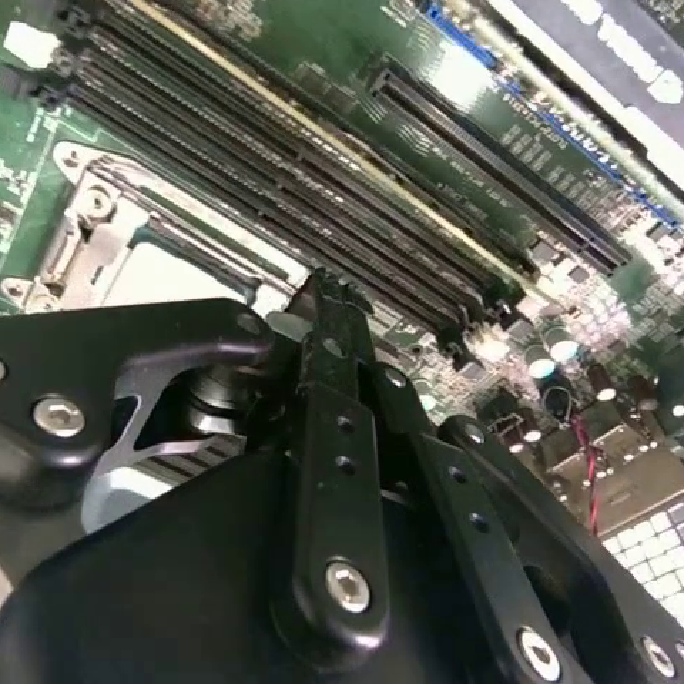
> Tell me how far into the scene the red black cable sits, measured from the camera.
184mm
